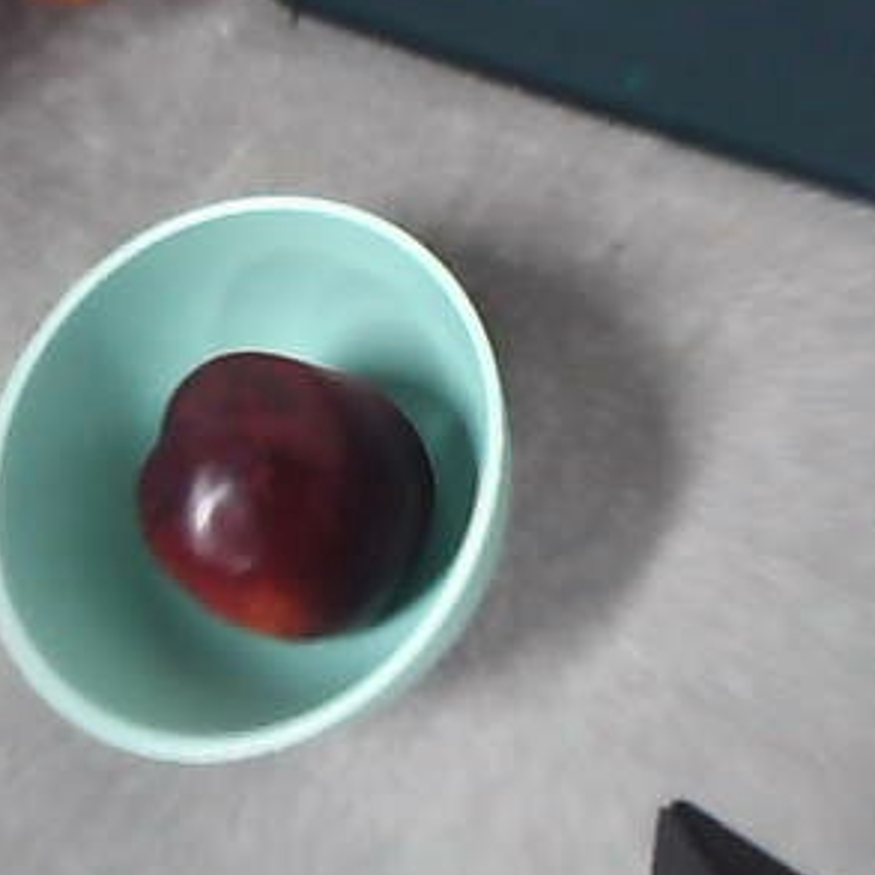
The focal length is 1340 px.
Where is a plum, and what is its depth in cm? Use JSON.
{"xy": [282, 488], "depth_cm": 26.3}
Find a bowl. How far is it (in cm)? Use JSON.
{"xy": [52, 533], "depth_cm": 31.6}
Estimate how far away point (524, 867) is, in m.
0.285
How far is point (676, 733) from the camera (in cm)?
27.9
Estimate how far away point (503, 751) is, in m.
0.294
